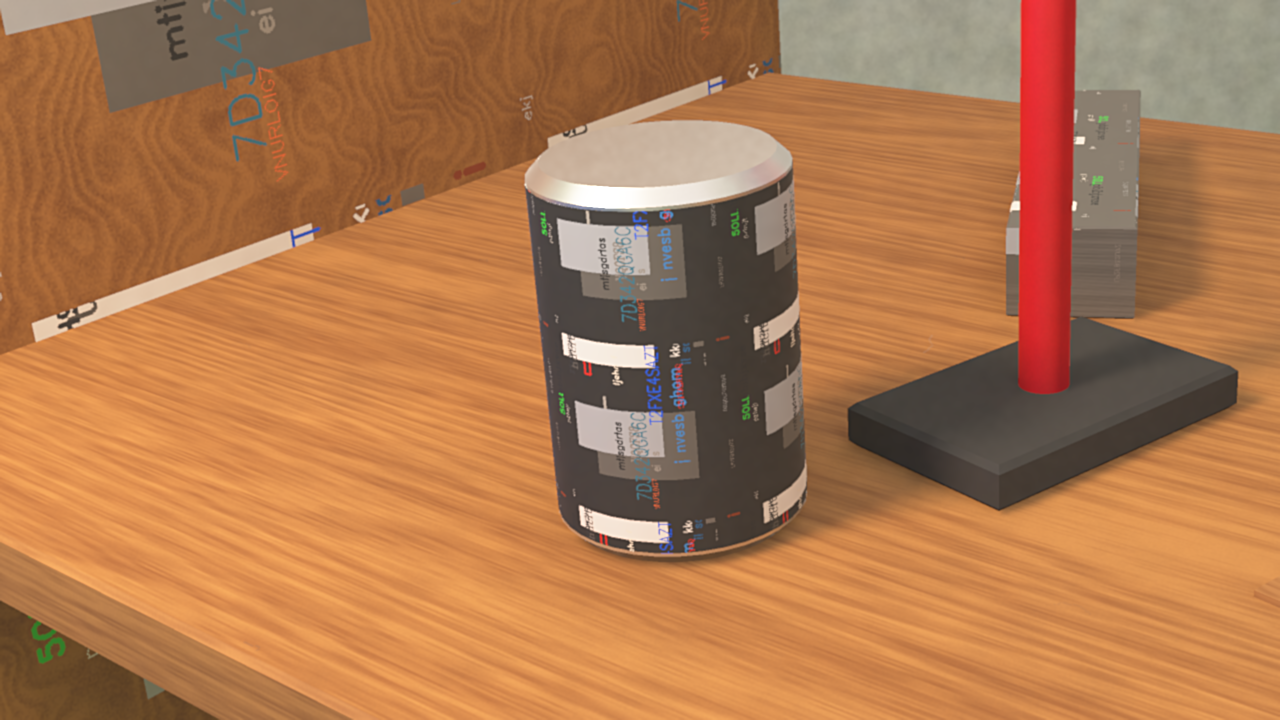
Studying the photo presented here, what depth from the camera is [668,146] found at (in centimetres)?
49.0

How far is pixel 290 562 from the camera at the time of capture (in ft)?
1.687

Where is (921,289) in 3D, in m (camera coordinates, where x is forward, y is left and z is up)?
(0.682, -0.109, 0.027)

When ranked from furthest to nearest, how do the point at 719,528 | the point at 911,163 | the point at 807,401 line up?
the point at 911,163, the point at 807,401, the point at 719,528

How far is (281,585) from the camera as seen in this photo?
0.502 meters

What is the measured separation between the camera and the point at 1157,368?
55.9 centimetres

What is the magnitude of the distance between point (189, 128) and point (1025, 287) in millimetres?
372

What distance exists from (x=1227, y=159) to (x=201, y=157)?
1.502 feet

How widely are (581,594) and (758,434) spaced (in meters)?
0.066

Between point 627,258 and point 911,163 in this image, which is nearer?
point 627,258

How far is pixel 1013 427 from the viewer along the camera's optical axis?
52.7cm

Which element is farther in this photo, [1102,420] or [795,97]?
[795,97]

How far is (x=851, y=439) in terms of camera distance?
1.824 ft

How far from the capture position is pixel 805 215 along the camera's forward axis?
0.777m

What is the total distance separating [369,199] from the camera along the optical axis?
2.684 ft

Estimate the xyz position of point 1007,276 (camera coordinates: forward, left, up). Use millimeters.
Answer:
(642, -134, 30)

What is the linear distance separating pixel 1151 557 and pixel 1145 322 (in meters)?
0.174
